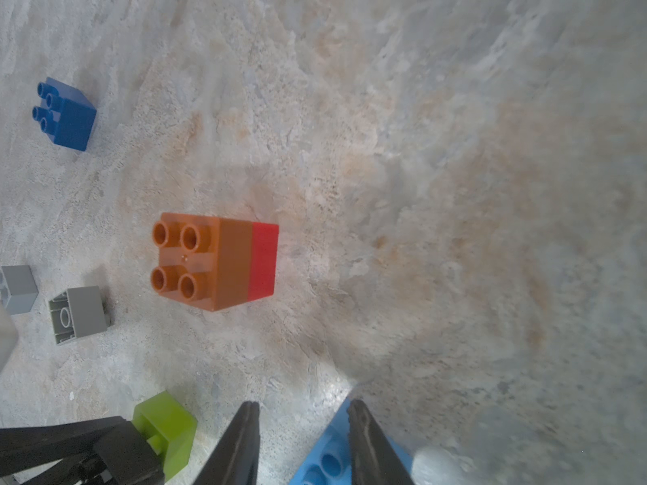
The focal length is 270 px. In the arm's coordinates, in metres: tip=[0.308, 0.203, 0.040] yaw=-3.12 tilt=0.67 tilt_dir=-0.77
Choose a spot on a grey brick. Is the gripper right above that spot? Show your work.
Grey brick: pixel (19, 290)
Where the gripper would land: (332, 379)
Gap right in the picture ≈ -0.309 m
Gap up in the picture ≈ 0.019 m
Picture right, in the arm's axes = (cos(yaw), sin(yaw)) = (cos(-3.12), sin(-3.12)) = (-1.000, -0.022)
Picture up, in the arm's axes = (-sin(yaw), cos(yaw)) = (0.022, -1.000)
Move = gap right × picture right + gap up × picture up = -0.309 × (-1.000, -0.022) + 0.019 × (0.022, -1.000) = (0.309, -0.012) m
Target = tip + move = (0.308, 0.203) + (0.309, -0.012) = (0.617, 0.191) m
Distance to move = √(0.309² + (-0.012)²) = 0.309 m
Lined up (within 0.02 m)? 0.309 ≥ 0.02, so no
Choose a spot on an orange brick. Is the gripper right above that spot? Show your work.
Orange brick: pixel (198, 260)
Where the gripper would land: (332, 379)
Gap right in the picture ≈ -0.037 m
Gap up in the picture ≈ 0.049 m
Picture right, in the arm's axes = (cos(yaw), sin(yaw)) = (cos(-3.12), sin(-3.12)) = (-1.000, -0.022)
Picture up, in the arm's axes = (-sin(yaw), cos(yaw)) = (0.022, -1.000)
Move = gap right × picture right + gap up × picture up = -0.037 × (-1.000, -0.022) + 0.049 × (0.022, -1.000) = (0.038, -0.048) m
Target = tip + move = (0.308, 0.203) + (0.038, -0.048) = (0.346, 0.155) m
Distance to move = √(0.038² + (-0.048)²) = 0.061 m
Lined up (within 0.02 m)? 0.061 ≥ 0.02, so no
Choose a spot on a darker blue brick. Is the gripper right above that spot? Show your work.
Darker blue brick: pixel (70, 115)
Where the gripper would land: (332, 379)
Gap right in the picture ≈ -0.192 m
Gap up in the picture ≈ 0.142 m
Picture right, in the arm's axes = (cos(yaw), sin(yaw)) = (cos(-3.12), sin(-3.12)) = (-1.000, -0.022)
Picture up, in the arm's axes = (-sin(yaw), cos(yaw)) = (0.022, -1.000)
Move = gap right × picture right + gap up × picture up = -0.192 × (-1.000, -0.022) + 0.142 × (0.022, -1.000) = (0.195, -0.138) m
Target = tip + move = (0.308, 0.203) + (0.195, -0.138) = (0.503, 0.065) m
Distance to move = √(0.195² + (-0.138)²) = 0.239 m
Lined up (within 0.02 m)? 0.239 ≥ 0.02, so no
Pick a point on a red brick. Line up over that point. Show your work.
Red brick: pixel (263, 260)
Where the gripper would land: (332, 379)
Gap right in the picture ≈ -0.028 m
Gap up in the picture ≈ 0.049 m
Picture right, in the arm's axes = (cos(yaw), sin(yaw)) = (cos(-3.12), sin(-3.12)) = (-1.000, -0.022)
Picture up, in the arm's axes = (-sin(yaw), cos(yaw)) = (0.022, -1.000)
Move = gap right × picture right + gap up × picture up = -0.028 × (-1.000, -0.022) + 0.049 × (0.022, -1.000) = (0.029, -0.048) m
Target = tip + move = (0.308, 0.203) + (0.029, -0.048) = (0.337, 0.155) m
Distance to move = √(0.029² + (-0.048)²) = 0.056 m
Lined up before the move (within 0.02 m)? 0.056 ≥ 0.02, so no
